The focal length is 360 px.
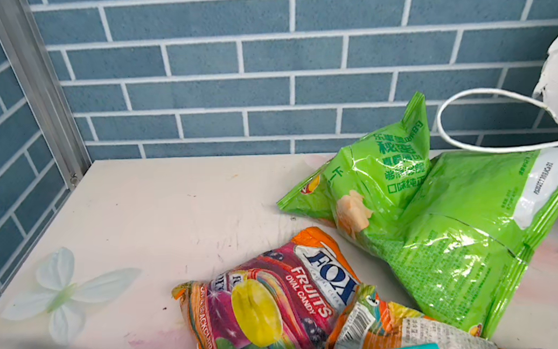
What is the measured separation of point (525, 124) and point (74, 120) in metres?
0.59

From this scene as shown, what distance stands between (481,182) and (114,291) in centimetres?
30.4

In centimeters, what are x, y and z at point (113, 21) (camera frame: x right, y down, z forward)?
(-19.2, -16.2, 42.5)

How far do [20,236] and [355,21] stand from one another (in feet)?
1.47

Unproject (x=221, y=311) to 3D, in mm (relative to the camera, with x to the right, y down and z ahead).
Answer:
(-40, 88, 238)

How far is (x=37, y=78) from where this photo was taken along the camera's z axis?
17.02 inches

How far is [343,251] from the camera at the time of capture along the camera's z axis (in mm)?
334

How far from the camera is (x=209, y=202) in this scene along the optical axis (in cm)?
40.3

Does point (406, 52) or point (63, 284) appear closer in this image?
point (63, 284)

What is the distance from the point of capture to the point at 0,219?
38.2cm

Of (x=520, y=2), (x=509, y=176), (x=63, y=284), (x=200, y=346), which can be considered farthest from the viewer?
(x=520, y=2)

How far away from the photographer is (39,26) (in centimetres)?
42.7

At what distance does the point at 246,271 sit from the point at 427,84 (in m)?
0.32

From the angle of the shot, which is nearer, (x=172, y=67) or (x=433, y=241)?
(x=433, y=241)

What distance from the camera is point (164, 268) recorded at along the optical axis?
0.32 m

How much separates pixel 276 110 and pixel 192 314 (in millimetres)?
292

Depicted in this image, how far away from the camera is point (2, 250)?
0.38 m

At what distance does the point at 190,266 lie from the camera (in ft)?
1.07

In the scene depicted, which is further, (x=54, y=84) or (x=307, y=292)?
(x=54, y=84)

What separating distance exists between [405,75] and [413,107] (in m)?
0.11

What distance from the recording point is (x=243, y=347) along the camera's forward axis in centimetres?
21.8

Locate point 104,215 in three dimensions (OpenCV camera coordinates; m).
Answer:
(-0.192, 0.044, 0.385)

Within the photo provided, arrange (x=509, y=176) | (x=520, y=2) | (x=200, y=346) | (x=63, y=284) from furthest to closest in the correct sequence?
(x=520, y=2), (x=63, y=284), (x=509, y=176), (x=200, y=346)
